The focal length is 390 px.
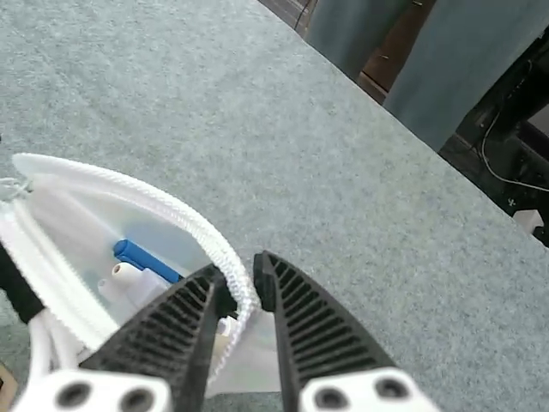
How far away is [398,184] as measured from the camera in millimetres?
475

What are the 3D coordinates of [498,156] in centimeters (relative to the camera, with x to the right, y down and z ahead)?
(92.4, -18.1, 157.7)

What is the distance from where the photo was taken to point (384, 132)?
50.7cm

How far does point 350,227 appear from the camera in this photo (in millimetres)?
435

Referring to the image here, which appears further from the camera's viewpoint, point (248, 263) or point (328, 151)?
point (328, 151)

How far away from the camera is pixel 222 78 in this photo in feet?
1.614

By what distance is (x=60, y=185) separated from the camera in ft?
0.500

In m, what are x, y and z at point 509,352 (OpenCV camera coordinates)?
(0.252, 0.158, 0.408)

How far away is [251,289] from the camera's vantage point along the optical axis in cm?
13.0

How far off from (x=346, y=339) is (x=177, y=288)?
49 millimetres

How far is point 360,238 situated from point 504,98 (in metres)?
1.586

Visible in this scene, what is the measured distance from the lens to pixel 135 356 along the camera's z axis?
3.41 inches

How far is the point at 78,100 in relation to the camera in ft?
1.428

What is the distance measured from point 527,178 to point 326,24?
114.8 centimetres

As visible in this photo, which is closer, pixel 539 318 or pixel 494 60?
pixel 539 318

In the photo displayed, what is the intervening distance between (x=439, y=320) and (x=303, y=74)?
34.3 cm

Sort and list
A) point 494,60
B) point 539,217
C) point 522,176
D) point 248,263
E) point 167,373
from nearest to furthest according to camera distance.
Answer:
point 167,373
point 248,263
point 494,60
point 539,217
point 522,176
